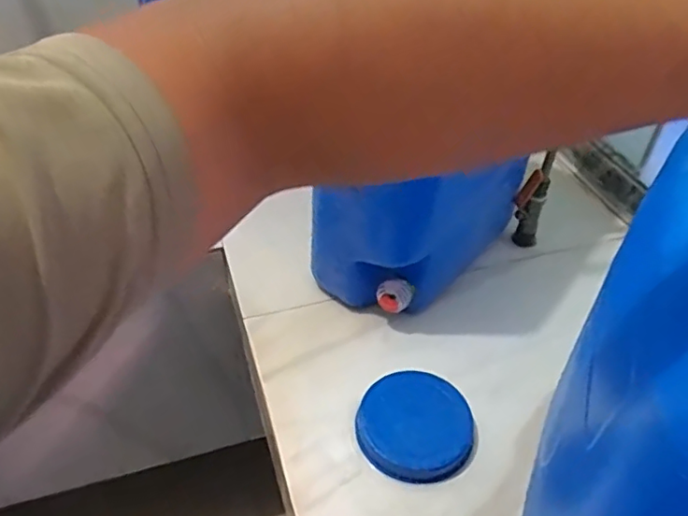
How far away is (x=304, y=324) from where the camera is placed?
0.734m

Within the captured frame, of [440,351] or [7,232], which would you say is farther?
[440,351]

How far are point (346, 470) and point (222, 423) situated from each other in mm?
559

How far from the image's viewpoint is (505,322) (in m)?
0.745

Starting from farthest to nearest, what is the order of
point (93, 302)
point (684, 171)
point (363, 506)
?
point (363, 506) > point (684, 171) > point (93, 302)

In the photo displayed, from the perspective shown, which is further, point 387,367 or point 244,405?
point 244,405

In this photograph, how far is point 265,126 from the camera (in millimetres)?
212

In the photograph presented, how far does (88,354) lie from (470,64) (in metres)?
0.170

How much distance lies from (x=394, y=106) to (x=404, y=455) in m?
0.463

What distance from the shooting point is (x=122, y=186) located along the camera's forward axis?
18.8cm

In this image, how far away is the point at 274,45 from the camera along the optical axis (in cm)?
20.0

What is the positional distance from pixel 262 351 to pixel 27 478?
2.046 ft

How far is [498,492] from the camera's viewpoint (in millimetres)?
588

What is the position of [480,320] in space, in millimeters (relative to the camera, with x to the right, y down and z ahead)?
(174, 80, 746)

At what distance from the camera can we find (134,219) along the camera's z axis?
194mm

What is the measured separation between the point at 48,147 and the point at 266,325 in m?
0.576

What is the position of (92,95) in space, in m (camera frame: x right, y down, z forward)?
(-0.080, -0.052, 0.186)

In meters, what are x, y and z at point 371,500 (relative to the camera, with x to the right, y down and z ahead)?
(0.027, 0.240, 0.576)

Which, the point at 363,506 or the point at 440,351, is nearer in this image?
the point at 363,506

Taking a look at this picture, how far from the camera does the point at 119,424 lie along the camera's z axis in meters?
1.039

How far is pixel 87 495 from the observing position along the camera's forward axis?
133.3 cm

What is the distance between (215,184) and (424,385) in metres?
0.489

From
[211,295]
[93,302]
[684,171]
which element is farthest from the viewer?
[211,295]
